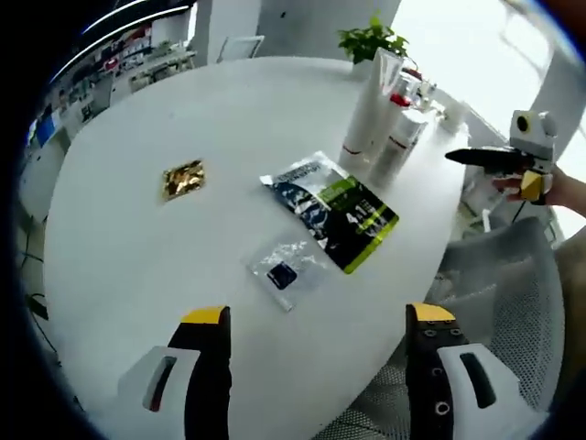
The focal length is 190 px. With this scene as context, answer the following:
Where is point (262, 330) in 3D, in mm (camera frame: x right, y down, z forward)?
(-44, 93, 150)

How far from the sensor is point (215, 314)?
3.51 inches

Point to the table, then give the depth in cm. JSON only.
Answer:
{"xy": [183, 257], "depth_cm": 16.8}

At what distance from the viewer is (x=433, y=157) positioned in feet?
1.350

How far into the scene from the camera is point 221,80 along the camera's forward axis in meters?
0.464

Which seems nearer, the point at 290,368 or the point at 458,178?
the point at 290,368

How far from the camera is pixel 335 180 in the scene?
265 millimetres

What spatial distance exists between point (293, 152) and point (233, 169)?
9.6cm

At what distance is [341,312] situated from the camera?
0.173m

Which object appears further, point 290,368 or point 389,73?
point 389,73

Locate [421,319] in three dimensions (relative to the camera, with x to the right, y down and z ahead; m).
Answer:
(0.057, 0.050, 0.082)

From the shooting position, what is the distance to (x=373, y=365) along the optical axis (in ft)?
0.481

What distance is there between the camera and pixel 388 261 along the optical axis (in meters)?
0.215

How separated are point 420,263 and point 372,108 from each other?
0.680 ft

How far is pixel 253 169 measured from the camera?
0.251 metres

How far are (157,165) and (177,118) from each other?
0.549 ft

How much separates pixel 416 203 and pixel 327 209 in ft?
0.531

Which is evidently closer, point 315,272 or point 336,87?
point 315,272
